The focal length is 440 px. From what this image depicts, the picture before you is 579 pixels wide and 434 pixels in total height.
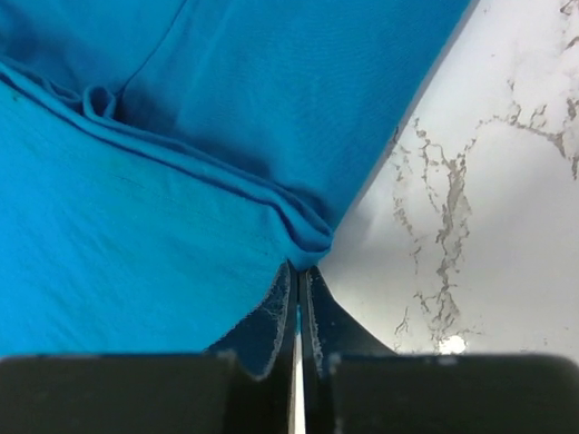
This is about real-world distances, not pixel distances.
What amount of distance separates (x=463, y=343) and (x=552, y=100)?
77mm

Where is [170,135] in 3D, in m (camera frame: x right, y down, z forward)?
(-0.041, -0.029, 0.154)

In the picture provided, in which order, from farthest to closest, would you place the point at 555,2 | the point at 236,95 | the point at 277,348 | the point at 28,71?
1. the point at 28,71
2. the point at 236,95
3. the point at 555,2
4. the point at 277,348

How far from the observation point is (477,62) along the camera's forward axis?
11.6cm

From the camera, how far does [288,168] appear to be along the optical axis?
139mm

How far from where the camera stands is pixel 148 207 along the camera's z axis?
0.161 m

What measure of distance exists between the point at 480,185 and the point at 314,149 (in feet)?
0.164

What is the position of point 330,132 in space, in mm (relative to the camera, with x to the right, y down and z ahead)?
(12, -26, 132)

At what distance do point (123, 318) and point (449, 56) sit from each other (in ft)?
0.547

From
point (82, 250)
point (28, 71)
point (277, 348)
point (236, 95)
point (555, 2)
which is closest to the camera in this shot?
point (277, 348)

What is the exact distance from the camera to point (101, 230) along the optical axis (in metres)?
0.178

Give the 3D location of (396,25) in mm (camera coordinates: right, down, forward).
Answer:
(30, -53, 118)

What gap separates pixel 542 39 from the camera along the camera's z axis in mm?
108

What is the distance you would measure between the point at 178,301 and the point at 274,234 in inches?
2.30

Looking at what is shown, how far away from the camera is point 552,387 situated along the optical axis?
31 millimetres

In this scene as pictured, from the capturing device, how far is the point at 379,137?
0.130 metres

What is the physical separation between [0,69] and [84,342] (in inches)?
5.00

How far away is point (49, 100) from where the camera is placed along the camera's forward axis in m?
0.158

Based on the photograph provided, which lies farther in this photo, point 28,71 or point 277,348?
point 28,71

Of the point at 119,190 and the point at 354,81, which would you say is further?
the point at 119,190

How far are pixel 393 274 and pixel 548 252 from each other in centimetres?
4.6

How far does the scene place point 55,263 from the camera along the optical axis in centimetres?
20.3

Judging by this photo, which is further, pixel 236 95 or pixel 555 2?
pixel 236 95
